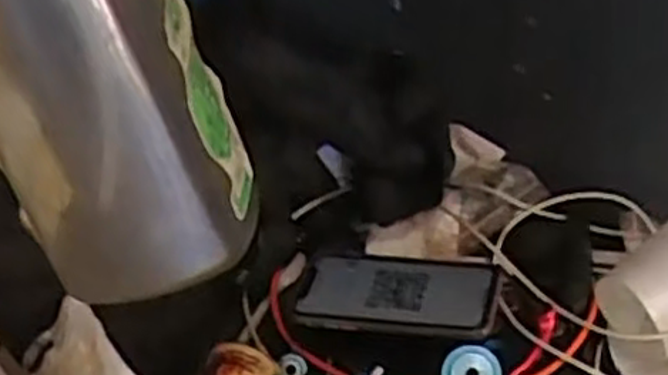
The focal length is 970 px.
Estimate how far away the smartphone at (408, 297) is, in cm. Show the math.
Edges: (296, 298), (494, 311)
True span parallel to the image plane ≈ 14.6 cm
Span in pixels = √((494 - 296)² + (311 - 298)²) = 198 px
Depth = focal length × true span / span in pixels = 970 × 14.6 / 198 = 71.5 cm
